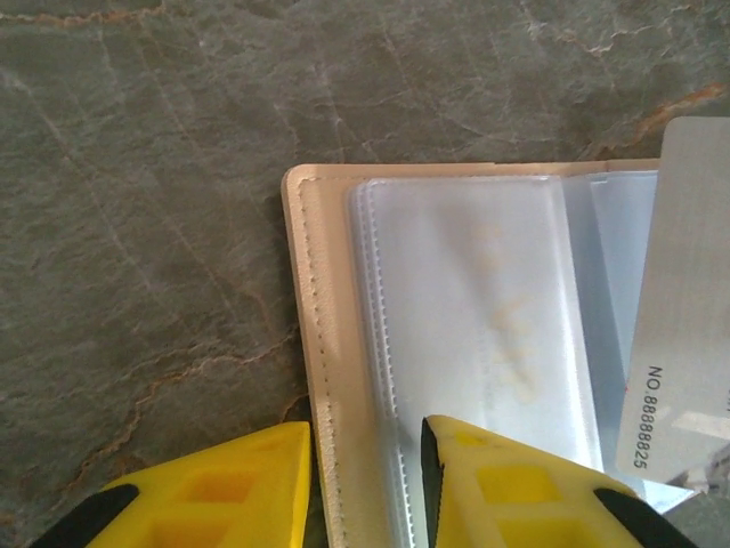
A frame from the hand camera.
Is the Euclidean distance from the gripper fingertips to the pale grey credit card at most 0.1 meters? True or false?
True

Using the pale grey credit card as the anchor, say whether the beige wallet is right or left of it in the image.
Left

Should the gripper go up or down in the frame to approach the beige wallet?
Up

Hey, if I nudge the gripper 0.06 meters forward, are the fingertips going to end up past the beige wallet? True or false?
True

